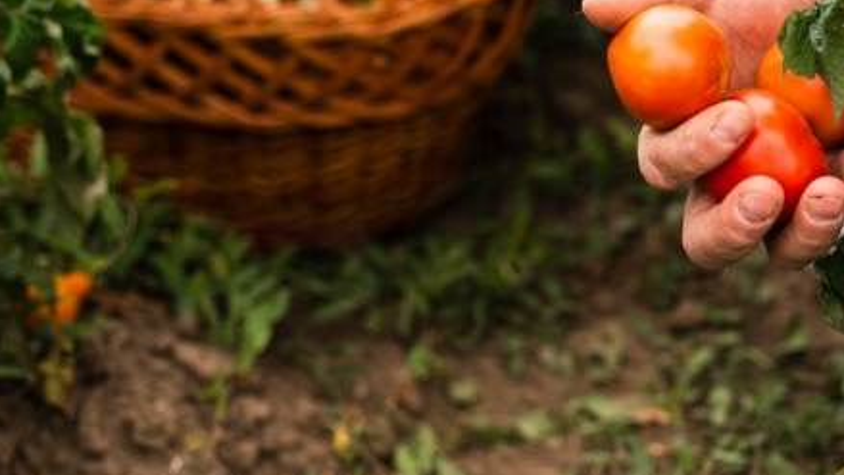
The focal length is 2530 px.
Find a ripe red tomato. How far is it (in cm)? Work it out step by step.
Pixel: (670, 64)
Opposite edges: (629, 110), (710, 20)
Apparent size = √((710 - 629)² + (110 - 20)²) = 121 px
Real size ≈ 5.8 cm
Distance from the camera = focal length · real size / apparent size = 2530 · 5.8 / 121 = 121.3 cm
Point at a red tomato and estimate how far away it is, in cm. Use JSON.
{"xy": [821, 93], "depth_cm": 123.0}
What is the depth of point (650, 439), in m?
1.608
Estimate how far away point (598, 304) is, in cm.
175.0
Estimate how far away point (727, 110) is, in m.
1.199
